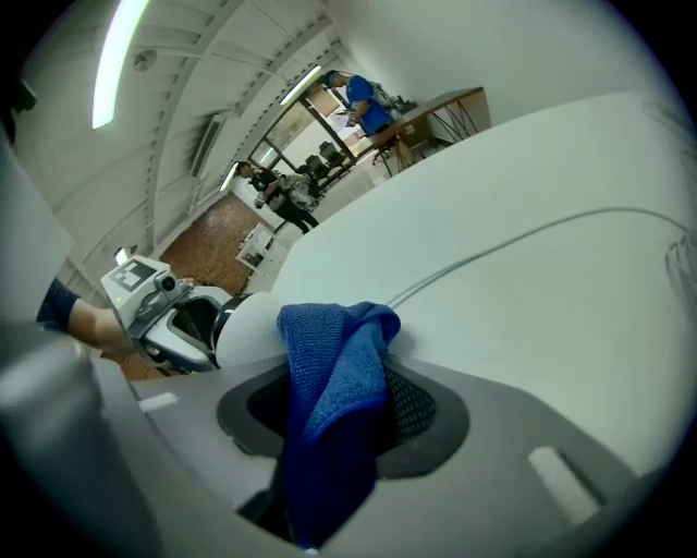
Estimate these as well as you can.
deeper of the cloth at [332, 371] and the spot at pixel [325, 267] = spot at pixel [325, 267]
closer to viewer the spot at pixel [408, 269] vs the spot at pixel [425, 199] = spot at pixel [408, 269]
depth to the spot at pixel [425, 238] (inches) = 6.3
closer to camera (the spot at pixel [230, 277] vs the spot at pixel [482, 327]) = spot at pixel [482, 327]
camera range to the spot at pixel [199, 259] (inches) = 133.3
Distance (the cloth at [332, 371], the spot at pixel [408, 269]) (inches) = 4.5
